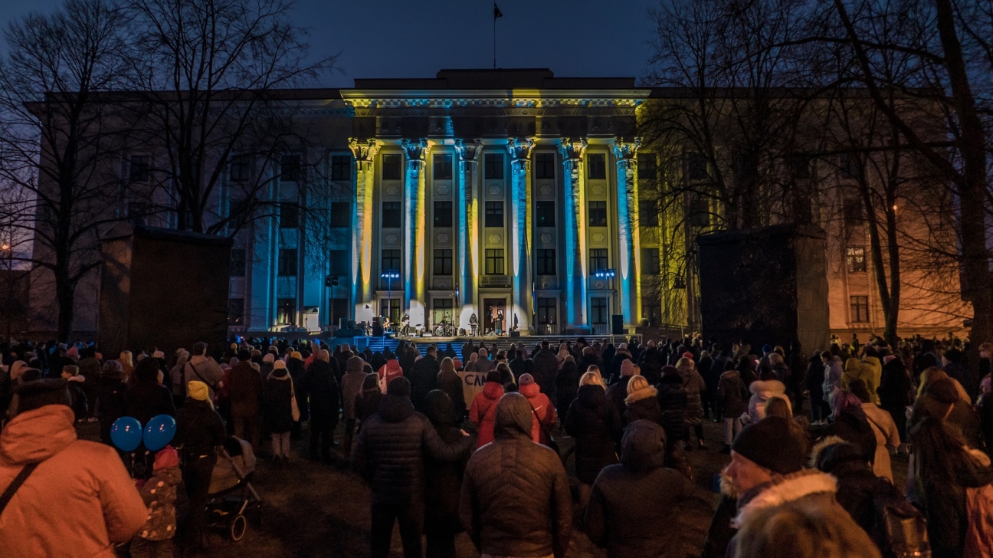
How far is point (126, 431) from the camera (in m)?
5.29
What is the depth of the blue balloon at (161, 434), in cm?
523.8
